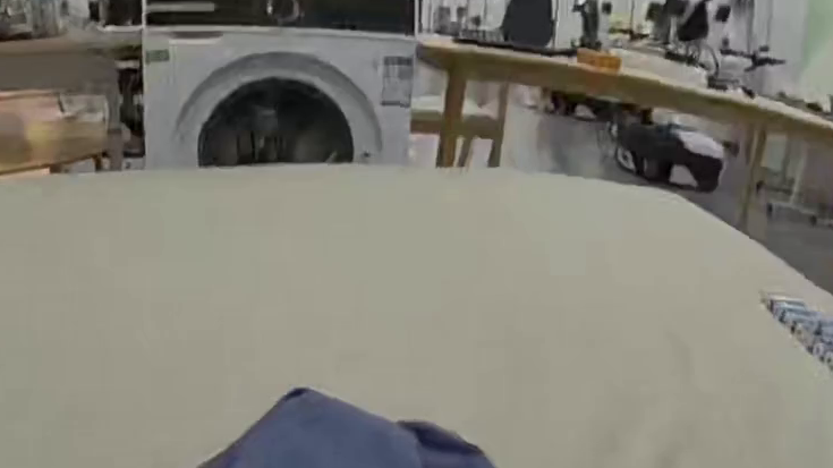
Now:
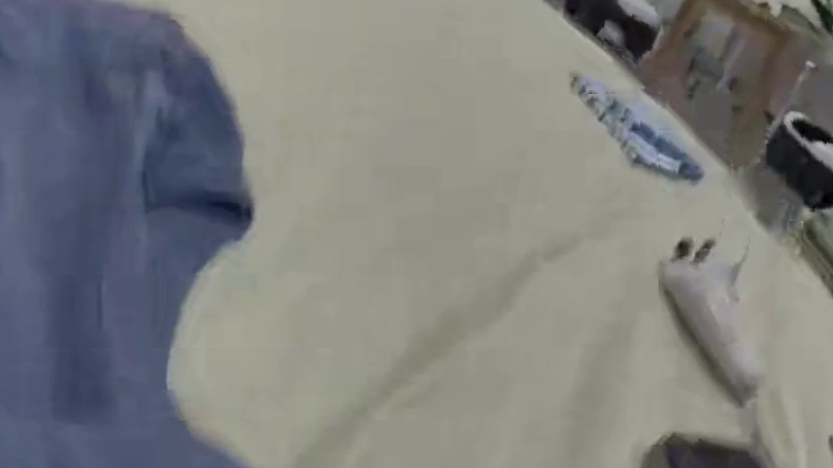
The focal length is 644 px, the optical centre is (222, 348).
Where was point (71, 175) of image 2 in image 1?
out of view
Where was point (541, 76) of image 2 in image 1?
[745, 312]
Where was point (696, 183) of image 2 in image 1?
out of view
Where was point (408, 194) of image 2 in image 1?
out of view
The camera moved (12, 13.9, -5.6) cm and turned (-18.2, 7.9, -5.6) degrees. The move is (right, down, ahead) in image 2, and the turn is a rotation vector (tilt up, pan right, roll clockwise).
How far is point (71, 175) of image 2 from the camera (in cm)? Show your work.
In image 1: out of view, so can't triangulate
Depth by eye ≈ 33.5 cm
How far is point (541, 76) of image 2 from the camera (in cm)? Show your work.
In image 1: (745, 312)
Lens distortion: too large to triangulate
Depth by eye ≈ 61.2 cm
